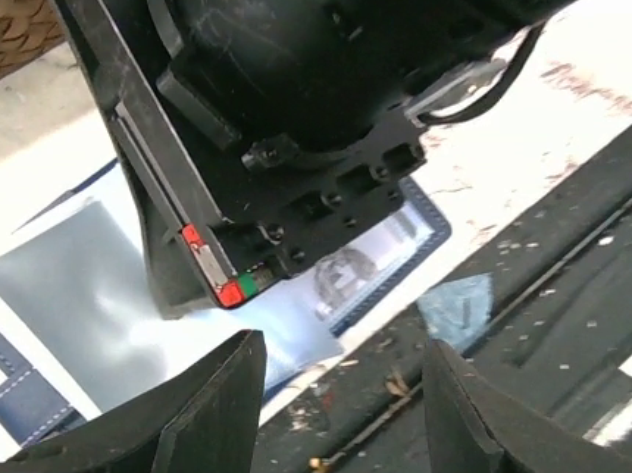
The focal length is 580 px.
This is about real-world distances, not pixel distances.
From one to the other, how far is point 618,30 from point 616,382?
15.6 centimetres

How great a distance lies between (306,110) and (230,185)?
0.069ft

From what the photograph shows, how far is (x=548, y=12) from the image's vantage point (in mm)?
94

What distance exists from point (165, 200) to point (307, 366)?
10.6 centimetres

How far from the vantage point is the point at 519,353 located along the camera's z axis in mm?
230

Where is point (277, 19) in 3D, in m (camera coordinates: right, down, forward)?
(-0.006, -0.037, 0.102)

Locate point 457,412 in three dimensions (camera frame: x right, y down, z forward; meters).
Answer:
(0.023, 0.029, 0.091)

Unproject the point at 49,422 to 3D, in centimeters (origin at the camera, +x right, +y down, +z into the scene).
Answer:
(-9.2, 6.5, 20.2)

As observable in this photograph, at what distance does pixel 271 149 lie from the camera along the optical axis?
12.0 cm

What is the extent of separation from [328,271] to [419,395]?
6.5 centimetres

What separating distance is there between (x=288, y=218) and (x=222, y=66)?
34 mm

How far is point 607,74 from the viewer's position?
249 millimetres

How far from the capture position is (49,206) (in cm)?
21.6

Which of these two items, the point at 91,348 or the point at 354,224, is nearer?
the point at 354,224

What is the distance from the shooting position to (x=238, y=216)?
4.59 inches

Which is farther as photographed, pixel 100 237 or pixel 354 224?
pixel 100 237

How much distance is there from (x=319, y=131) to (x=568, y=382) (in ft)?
0.56

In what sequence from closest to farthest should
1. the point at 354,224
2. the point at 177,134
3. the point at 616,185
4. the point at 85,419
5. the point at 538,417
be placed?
1. the point at 538,417
2. the point at 177,134
3. the point at 354,224
4. the point at 85,419
5. the point at 616,185

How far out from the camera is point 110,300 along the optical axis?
0.21 m

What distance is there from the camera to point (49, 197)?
0.22 m

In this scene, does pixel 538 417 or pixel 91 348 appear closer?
pixel 538 417

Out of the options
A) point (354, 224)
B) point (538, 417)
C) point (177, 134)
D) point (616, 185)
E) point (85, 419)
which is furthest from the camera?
point (616, 185)

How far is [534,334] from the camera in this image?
23.2 centimetres
